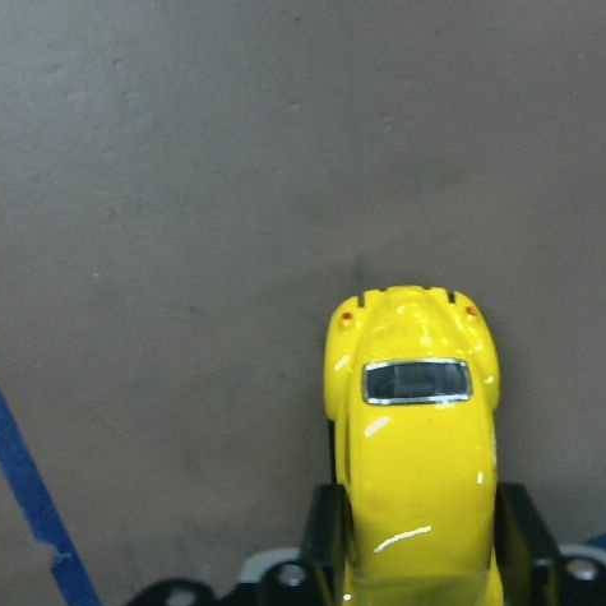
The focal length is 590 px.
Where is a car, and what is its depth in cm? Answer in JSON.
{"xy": [412, 362], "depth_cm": 14.5}
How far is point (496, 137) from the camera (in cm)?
16.7
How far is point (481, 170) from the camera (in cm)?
16.8
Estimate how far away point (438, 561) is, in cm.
13.7
